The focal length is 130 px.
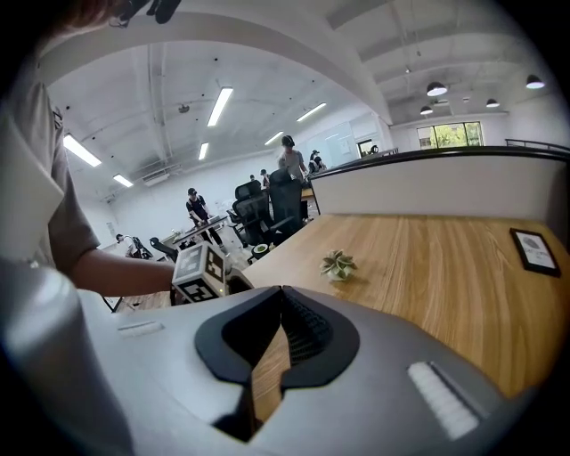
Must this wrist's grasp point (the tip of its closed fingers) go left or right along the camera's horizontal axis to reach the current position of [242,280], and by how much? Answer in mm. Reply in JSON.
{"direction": "left", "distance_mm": 94}

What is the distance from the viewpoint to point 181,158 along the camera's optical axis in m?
4.197

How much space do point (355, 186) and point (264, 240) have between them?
1.226 metres

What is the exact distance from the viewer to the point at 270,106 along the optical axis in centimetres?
380.6

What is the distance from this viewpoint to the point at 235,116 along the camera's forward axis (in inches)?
144.08

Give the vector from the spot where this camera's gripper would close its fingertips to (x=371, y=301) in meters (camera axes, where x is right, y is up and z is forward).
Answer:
(0.207, -0.128, 0.143)

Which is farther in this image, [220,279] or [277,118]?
[277,118]

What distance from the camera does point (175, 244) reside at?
215.9cm

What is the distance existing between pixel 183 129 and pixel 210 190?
8.482ft

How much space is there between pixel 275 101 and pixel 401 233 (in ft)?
17.351

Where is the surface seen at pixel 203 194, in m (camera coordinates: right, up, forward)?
(-3.325, 1.145, 4.971)

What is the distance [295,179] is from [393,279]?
4.074 feet

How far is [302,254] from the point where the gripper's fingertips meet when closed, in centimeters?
44.5

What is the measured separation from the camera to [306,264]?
46.4 centimetres

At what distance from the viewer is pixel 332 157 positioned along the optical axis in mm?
5292

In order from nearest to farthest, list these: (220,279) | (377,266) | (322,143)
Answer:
1. (220,279)
2. (377,266)
3. (322,143)

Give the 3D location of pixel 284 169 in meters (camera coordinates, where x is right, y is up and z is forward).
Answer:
(0.000, 0.561, 1.368)

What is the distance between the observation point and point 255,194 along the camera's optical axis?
1683 mm

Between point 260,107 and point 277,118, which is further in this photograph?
point 277,118

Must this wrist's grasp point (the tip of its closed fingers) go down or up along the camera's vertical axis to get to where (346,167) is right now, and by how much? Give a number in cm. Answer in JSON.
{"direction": "up", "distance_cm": 34.6}

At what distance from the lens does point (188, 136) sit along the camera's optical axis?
3.477 m

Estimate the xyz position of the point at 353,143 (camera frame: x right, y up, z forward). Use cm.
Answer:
(271.7, 312.1, 454.3)

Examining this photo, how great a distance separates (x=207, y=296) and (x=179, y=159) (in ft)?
20.253

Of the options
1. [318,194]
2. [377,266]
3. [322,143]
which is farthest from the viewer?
[322,143]

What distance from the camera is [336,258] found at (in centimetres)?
33.4

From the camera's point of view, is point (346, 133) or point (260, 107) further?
point (346, 133)

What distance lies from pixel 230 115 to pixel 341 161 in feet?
14.989
